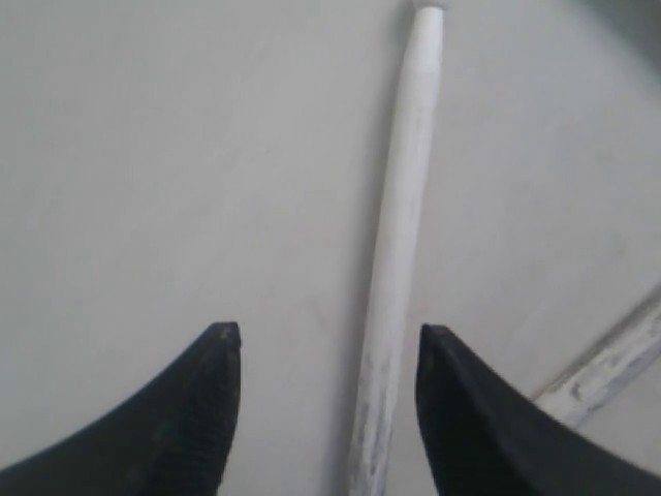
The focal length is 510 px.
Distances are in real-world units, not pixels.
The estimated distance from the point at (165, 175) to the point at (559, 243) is 0.15 meters.
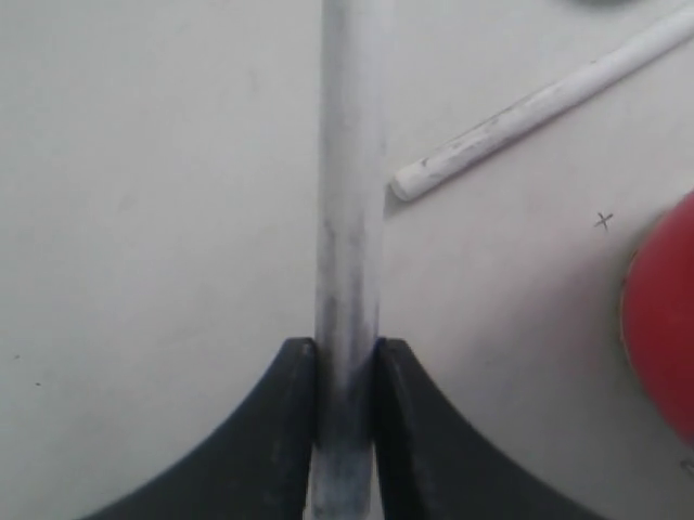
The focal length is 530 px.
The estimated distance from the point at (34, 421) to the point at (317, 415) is 0.20 meters.
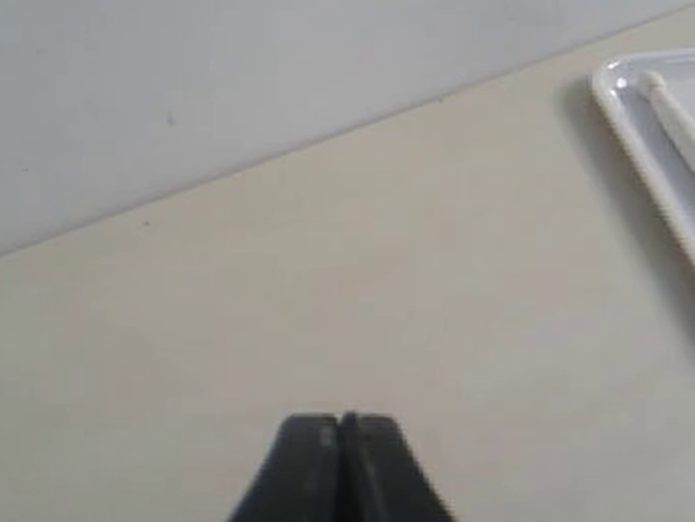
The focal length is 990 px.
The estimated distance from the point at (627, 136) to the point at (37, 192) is 0.30 meters.
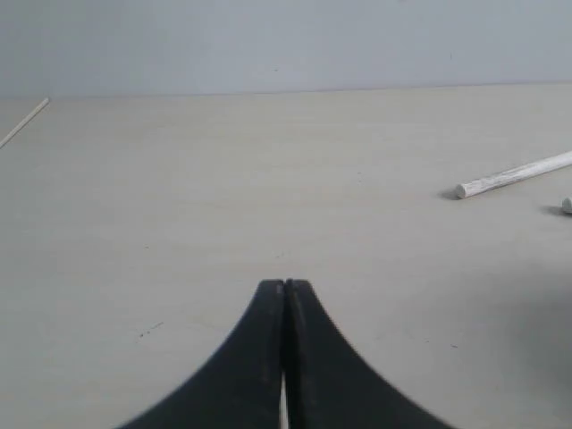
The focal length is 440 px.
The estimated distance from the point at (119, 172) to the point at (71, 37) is 0.25 meters.
